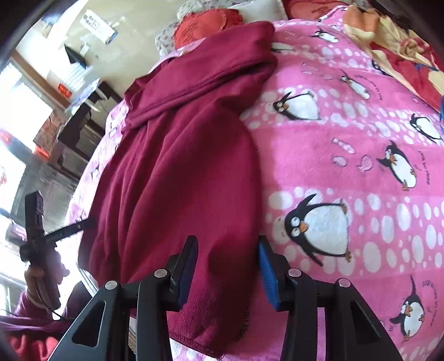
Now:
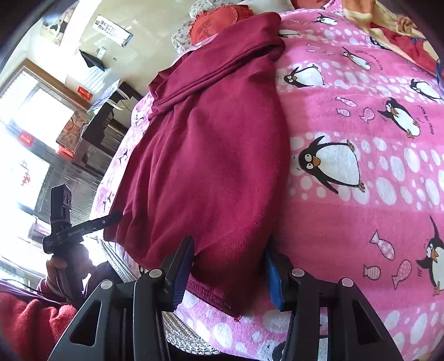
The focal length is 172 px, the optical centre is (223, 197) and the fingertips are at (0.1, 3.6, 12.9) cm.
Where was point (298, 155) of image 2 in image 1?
[284, 218]
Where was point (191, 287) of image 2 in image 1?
[174, 336]
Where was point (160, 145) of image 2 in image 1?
[132, 167]
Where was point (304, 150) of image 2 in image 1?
[291, 211]
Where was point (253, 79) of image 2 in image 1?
[236, 102]
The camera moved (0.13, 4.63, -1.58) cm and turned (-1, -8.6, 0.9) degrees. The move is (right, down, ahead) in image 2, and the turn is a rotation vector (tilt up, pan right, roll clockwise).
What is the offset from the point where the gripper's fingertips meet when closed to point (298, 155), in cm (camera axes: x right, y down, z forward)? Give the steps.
In image 1: (284, 218)
Lens distortion: small
With the camera's turn undone = (284, 218) rotated by (1, 8.6, -0.9) degrees = (315, 215)
Parallax in y = 215 − 155 = 60 px
Pixels from centre = 215 − 197 = 18 px
Depth = (focal length × move down − pixels from centre × move ahead) / parallax = (172 × 4.63 − 18 × (-1.58)) / 60 = (796.36 − (-28.44)) / 60 = 824.8 / 60 = 13.7 cm
Right of the camera ≈ 6.6 cm
Down from the camera ≈ -3.6 cm
Offset = (right, down, depth) − fingertips = (6.6, -3.6, 13.7) − (0.1, 3.6, 12.9) = (6.5, -7.2, 0.8) cm
If I closed now, would that point be between the fingertips? no
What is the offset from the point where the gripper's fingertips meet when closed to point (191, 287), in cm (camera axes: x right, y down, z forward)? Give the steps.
In image 1: (174, 336)
Lens distortion: too large to triangulate
Estimated depth ≈ 11.9 cm
Right of the camera ≈ -2.4 cm
Down from the camera ≈ 7.0 cm
Offset = (right, down, depth) − fingertips = (-2.4, 7.0, 11.9) − (0.1, 3.6, 12.9) = (-2.5, 3.4, -1.0) cm
If I closed now, would that point be between the fingertips? no
